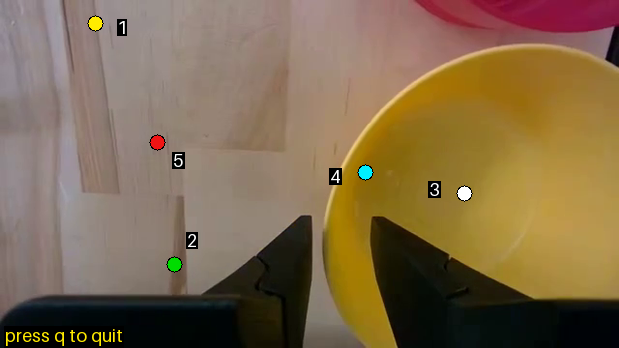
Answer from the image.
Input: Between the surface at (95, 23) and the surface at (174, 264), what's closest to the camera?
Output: The surface at (95, 23)
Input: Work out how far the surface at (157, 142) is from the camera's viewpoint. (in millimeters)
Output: ~142mm
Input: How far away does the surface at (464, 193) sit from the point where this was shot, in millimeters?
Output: ~150mm
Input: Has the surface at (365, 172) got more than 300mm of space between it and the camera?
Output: No
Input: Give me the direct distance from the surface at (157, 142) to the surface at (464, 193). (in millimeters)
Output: ~146mm
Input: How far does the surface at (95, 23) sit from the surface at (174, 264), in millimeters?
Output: ~114mm
